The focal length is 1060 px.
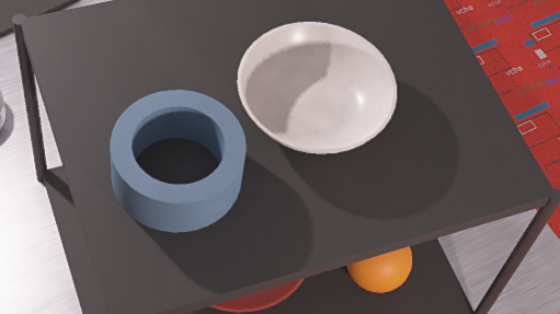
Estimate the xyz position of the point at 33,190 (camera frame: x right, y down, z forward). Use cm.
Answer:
(-27.9, 3.8, 120.1)

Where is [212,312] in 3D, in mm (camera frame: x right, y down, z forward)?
(-72, 165, 1128)

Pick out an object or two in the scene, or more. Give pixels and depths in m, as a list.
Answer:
- bowl [317,86]: 0.963 m

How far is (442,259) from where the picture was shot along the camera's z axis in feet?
3.910

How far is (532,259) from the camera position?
1.224 metres

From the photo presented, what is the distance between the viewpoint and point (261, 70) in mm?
948

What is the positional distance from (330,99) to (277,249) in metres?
0.161

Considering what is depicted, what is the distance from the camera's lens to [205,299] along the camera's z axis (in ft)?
2.768

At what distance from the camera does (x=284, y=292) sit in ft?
3.685

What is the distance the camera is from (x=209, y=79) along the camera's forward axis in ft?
3.148

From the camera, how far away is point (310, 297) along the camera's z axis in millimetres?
1149

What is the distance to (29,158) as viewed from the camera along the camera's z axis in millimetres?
1223
